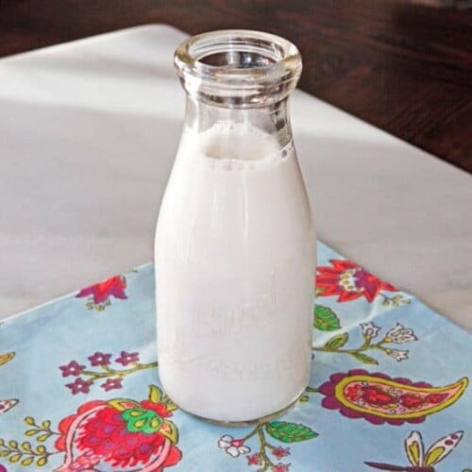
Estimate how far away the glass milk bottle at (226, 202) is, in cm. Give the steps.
Edges: (234, 29), (234, 422)
Physical size ~ 14.4 cm
Apparent size = 422 - 29 = 393 px
Focal length ~ 1210 px
Distance = focal length * physical size / apparent size = 1210 * 14.4 / 393 = 44.3 cm
